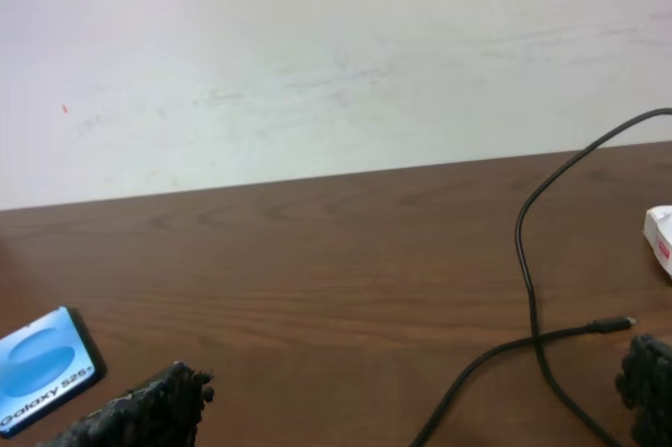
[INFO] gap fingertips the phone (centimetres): 43.2
